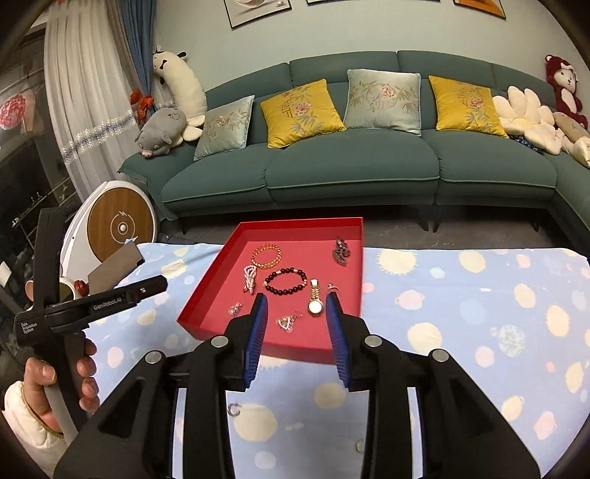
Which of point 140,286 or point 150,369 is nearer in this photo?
point 150,369

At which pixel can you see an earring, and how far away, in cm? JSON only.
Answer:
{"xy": [286, 323], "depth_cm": 29.3}

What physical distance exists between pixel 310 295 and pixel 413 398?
0.670 feet

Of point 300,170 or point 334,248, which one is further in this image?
point 300,170

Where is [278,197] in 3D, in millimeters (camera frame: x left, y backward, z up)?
(71, -947, 174)

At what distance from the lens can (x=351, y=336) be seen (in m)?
0.083

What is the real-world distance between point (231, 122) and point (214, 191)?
1.680 feet

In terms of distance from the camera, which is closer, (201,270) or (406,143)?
(201,270)

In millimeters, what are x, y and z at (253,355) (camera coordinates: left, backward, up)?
(17, -80, -46)

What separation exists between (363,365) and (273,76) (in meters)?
1.612

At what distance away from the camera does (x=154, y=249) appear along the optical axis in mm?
546

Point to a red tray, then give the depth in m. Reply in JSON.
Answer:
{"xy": [207, 291], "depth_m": 0.338}

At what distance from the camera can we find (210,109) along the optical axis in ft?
4.815

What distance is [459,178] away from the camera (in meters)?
0.648

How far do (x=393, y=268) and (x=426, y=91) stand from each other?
1181mm

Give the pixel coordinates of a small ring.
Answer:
[233, 409]

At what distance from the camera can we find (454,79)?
0.827 m

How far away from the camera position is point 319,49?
109.4 cm

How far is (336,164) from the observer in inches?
31.97

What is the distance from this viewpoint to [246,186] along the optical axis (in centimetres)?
94.7
